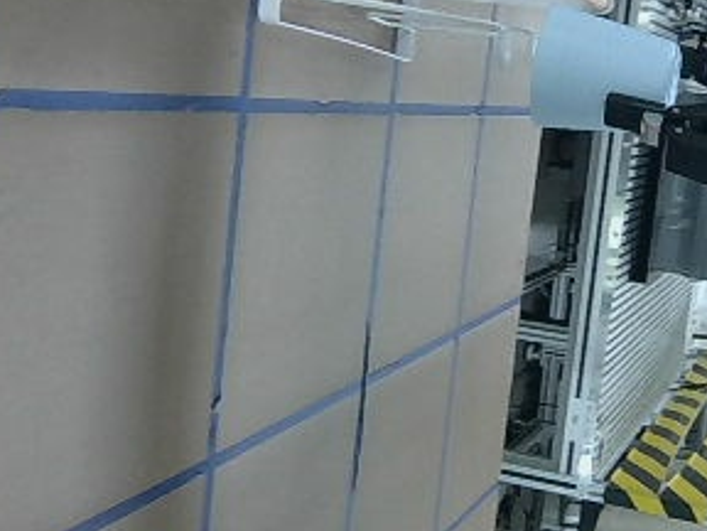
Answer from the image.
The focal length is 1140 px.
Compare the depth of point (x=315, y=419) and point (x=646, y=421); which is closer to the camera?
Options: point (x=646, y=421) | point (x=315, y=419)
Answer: point (x=315, y=419)
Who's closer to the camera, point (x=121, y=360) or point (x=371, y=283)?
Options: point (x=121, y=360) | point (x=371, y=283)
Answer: point (x=121, y=360)
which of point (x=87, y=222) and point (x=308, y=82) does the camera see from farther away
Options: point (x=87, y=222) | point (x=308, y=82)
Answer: point (x=308, y=82)
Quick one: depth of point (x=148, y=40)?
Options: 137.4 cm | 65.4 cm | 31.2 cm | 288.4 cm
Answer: 65.4 cm
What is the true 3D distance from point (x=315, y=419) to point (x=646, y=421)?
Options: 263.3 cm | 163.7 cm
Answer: 163.7 cm
